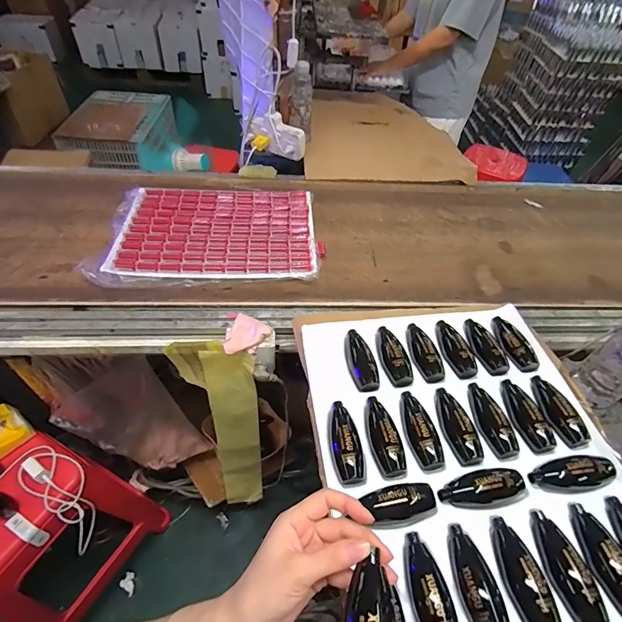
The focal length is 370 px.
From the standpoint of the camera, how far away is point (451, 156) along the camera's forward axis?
1.15 meters

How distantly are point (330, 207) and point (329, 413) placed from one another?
0.58 m

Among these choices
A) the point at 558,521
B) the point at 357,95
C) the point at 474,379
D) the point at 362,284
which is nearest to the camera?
the point at 558,521

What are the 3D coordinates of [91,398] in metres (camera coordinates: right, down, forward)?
(-0.458, 0.183, 0.780)

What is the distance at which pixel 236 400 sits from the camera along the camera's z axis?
2.481ft

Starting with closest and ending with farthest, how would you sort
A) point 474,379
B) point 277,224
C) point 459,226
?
1. point 474,379
2. point 277,224
3. point 459,226

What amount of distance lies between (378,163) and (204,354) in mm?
778

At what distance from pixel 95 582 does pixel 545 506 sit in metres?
1.09

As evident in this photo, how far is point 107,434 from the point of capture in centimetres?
85.7

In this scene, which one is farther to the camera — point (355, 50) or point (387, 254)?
point (355, 50)

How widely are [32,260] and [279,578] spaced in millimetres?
804

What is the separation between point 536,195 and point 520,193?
0.05m

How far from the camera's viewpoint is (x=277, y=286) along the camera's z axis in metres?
0.74

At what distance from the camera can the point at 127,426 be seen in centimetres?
86.7

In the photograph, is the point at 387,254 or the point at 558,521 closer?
the point at 558,521

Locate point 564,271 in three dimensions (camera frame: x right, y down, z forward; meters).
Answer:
(0.568, -0.088, 0.838)

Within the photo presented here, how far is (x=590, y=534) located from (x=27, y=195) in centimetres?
120.8

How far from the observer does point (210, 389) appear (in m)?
0.74

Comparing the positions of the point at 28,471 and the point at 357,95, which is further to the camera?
the point at 357,95

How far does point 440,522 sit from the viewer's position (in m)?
0.42

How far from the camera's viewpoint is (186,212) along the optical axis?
86.7 cm

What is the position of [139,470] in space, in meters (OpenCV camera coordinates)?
(-0.528, 0.490, 1.150)

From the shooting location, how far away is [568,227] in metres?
0.97
